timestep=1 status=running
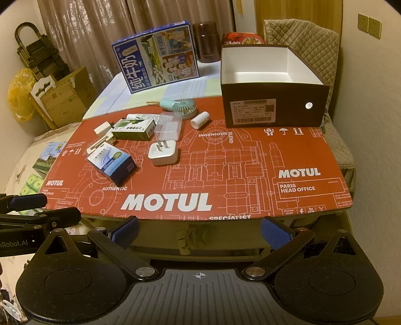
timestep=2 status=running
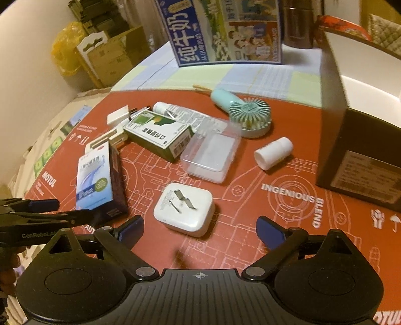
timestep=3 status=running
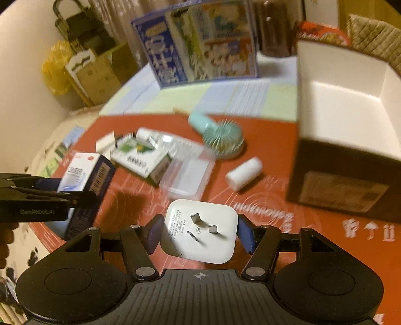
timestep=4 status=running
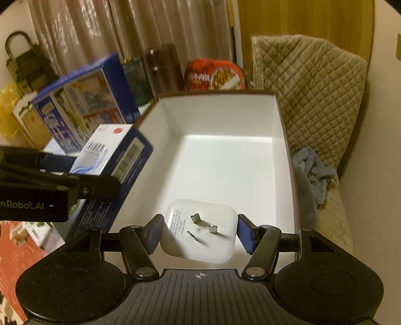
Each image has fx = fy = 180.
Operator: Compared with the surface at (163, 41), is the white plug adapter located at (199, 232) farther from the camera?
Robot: no
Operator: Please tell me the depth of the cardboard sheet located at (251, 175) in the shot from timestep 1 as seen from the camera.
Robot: 13.5 inches
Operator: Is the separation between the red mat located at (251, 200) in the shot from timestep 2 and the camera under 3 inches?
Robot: no
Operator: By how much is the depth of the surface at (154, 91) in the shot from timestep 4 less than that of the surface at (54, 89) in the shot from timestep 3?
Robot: 23.1 inches
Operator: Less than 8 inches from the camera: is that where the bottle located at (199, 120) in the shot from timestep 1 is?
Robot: no
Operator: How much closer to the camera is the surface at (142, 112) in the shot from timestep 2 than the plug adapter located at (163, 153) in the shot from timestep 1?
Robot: 2.5 inches
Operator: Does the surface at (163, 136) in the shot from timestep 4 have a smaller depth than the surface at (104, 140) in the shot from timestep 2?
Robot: no
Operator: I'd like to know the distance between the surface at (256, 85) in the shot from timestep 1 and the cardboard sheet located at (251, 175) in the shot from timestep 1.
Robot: 7.2 inches
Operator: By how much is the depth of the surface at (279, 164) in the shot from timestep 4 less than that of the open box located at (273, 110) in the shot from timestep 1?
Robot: 3.6 inches
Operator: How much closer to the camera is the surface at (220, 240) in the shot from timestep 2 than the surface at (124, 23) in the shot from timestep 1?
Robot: 39.9 inches
